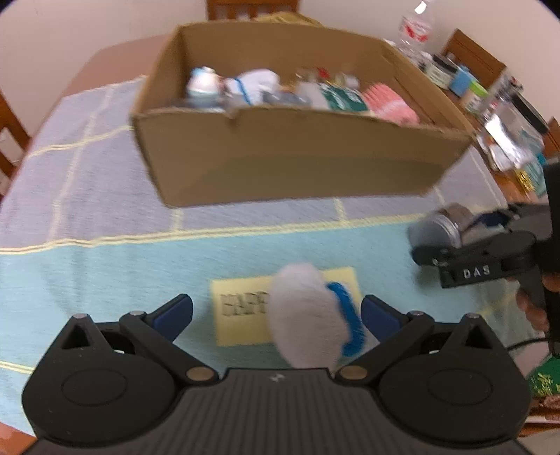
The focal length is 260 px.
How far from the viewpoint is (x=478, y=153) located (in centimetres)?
35.3

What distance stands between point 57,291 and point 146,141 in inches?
6.21

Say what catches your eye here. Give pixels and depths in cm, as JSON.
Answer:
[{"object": "yellow note", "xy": [241, 312], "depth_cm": 19.0}, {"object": "rolled white sock", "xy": [307, 319], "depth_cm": 18.3}]

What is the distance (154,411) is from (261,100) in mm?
266

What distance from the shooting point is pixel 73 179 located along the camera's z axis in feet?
0.733

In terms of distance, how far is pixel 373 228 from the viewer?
0.793ft

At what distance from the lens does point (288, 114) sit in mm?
148

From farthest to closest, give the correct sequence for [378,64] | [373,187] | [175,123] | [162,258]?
[378,64]
[373,187]
[162,258]
[175,123]

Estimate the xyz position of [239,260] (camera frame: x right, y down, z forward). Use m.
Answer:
(-0.031, 0.020, 0.210)

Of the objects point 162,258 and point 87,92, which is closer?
point 162,258

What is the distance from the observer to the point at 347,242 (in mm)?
231

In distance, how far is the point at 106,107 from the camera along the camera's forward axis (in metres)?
0.286

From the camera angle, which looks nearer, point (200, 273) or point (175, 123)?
point (175, 123)

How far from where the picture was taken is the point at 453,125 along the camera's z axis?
0.683ft

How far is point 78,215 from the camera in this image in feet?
0.672

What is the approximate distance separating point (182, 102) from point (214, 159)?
0.107 m

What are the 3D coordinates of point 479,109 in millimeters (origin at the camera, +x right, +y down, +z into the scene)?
(473, -296, 417)

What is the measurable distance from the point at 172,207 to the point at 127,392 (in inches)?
7.74
